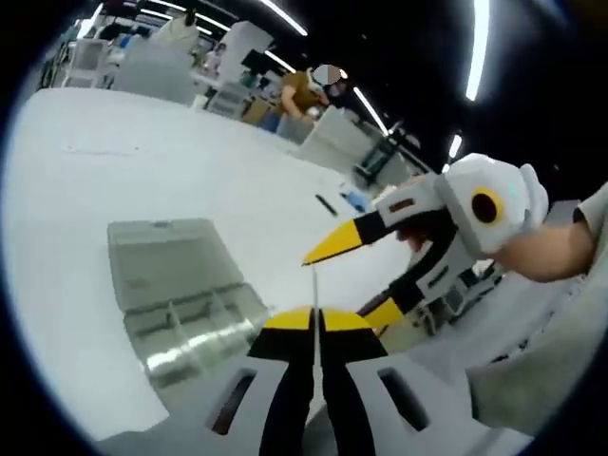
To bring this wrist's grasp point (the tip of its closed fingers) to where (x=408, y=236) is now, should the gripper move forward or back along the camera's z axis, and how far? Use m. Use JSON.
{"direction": "forward", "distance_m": 0.055}

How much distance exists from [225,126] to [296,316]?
3.208 ft

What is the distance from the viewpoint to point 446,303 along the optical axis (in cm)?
187.8

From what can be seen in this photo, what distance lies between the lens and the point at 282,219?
1.632ft

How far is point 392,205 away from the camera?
15.1cm

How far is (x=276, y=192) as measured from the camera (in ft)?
1.966

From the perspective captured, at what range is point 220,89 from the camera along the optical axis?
214.1 cm

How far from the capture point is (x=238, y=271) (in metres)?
0.252

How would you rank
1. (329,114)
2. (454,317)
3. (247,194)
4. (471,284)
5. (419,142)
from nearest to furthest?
1. (247,194)
2. (329,114)
3. (471,284)
4. (454,317)
5. (419,142)

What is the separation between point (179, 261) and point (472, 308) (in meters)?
3.170

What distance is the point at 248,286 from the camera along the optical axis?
233 millimetres

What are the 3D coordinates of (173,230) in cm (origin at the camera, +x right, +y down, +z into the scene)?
(-19.3, 1.3, 23.0)

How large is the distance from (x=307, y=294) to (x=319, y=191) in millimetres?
587

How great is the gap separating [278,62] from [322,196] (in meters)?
4.103

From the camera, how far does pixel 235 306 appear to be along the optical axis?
0.241 meters

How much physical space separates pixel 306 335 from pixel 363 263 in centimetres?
53.4

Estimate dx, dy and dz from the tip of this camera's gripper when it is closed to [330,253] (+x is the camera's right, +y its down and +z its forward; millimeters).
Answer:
(15, -27, 19)

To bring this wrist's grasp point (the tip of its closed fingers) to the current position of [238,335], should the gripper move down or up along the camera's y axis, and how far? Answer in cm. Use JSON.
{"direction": "down", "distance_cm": 9.3}

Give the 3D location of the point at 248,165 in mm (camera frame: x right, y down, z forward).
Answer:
(-214, -183, 631)

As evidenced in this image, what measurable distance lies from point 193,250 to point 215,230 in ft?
0.161

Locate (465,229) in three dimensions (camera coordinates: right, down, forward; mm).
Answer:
(120, 7, 125)

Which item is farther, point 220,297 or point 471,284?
point 471,284

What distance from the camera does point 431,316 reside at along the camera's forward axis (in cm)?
216.0

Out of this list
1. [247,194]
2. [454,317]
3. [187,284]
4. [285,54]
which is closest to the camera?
[187,284]

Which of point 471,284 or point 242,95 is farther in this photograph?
point 242,95

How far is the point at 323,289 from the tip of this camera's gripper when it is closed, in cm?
27.5

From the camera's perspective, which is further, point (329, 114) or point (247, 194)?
point (329, 114)
